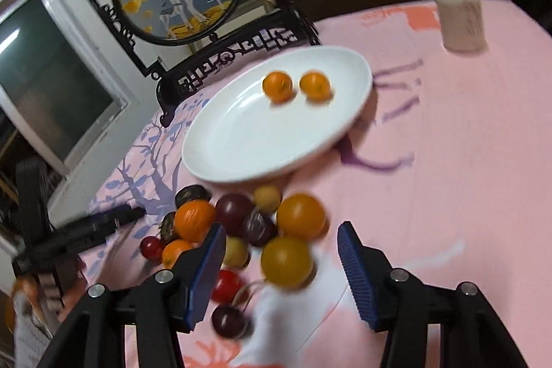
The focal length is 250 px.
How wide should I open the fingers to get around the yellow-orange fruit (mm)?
37
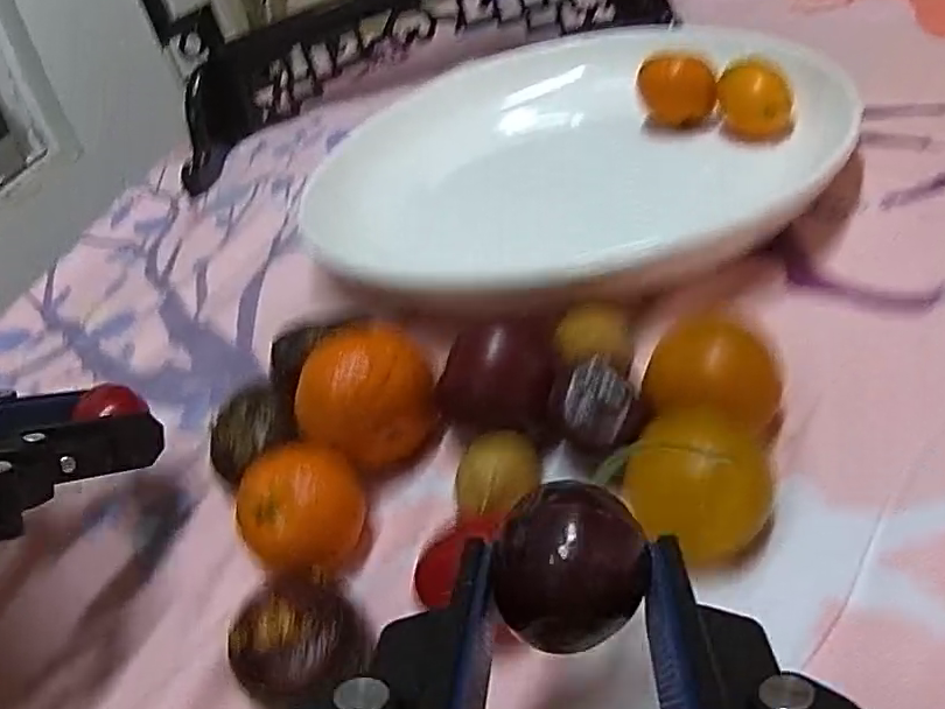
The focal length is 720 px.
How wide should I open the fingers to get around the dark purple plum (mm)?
28
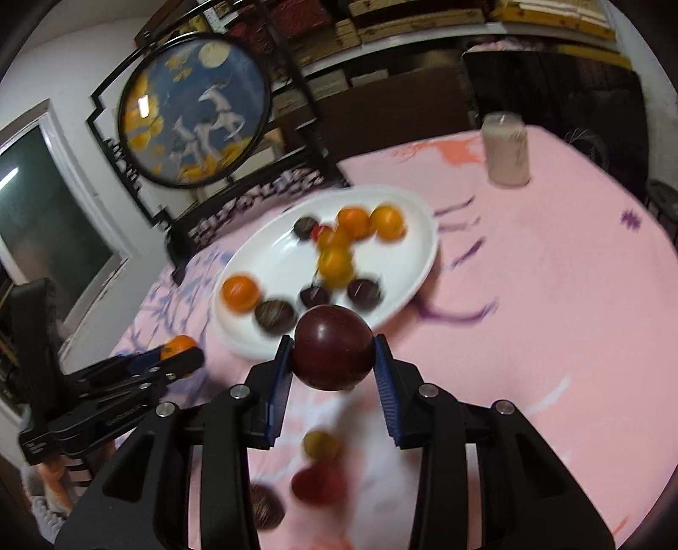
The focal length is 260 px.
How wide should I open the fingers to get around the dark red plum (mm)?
35
